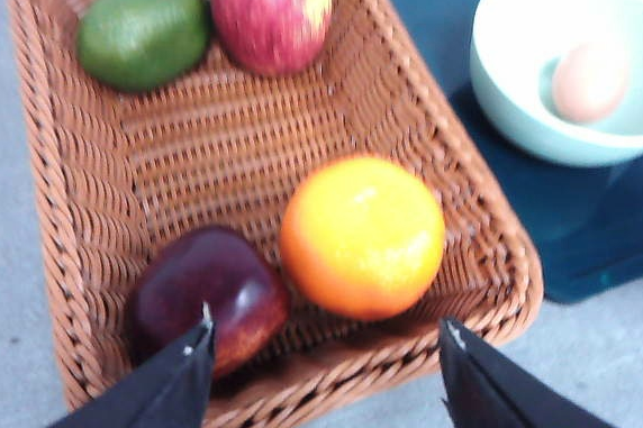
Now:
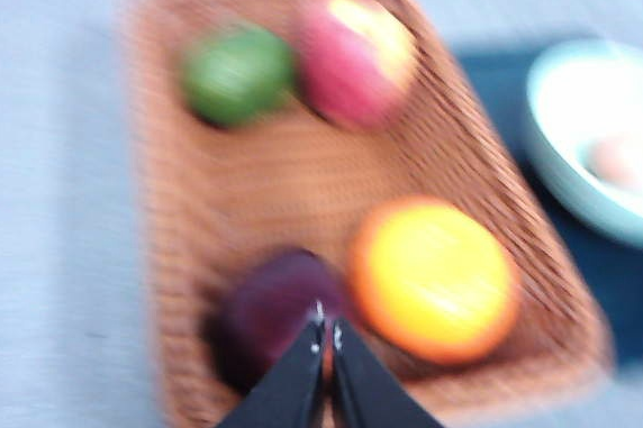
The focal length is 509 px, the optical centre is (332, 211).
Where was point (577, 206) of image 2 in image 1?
[514, 131]
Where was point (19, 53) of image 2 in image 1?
out of view
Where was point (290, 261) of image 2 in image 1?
[199, 239]
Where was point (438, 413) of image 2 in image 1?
[370, 381]
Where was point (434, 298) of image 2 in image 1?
[360, 258]
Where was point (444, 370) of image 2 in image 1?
[384, 325]
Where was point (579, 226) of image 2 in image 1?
[521, 150]
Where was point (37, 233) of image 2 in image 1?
out of view
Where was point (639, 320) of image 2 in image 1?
[584, 242]
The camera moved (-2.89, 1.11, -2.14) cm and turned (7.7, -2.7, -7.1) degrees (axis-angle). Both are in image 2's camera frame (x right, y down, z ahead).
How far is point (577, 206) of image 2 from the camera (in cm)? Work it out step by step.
In image 1: (514, 131)
Lens distortion: small
With the camera's turn undone = (514, 131) rotated by (-7.7, 2.7, 7.1) degrees = (544, 224)
Disparity in x = 544 - 577 = -33 px
Pixels from centre = 544 - 332 = 212 px
Depth = (focal length * move right - pixels from centre * move ahead) / disparity = (509 * (-2.89) - 212 * (-2.14)) / (-33) = (-1471.01 - (-453.68)) / (-33) = -1017.33 / (-33) = 30.8 cm
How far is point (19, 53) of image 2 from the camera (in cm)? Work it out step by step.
In image 1: out of view, so can't triangulate
Estimated depth: about 38.6 cm
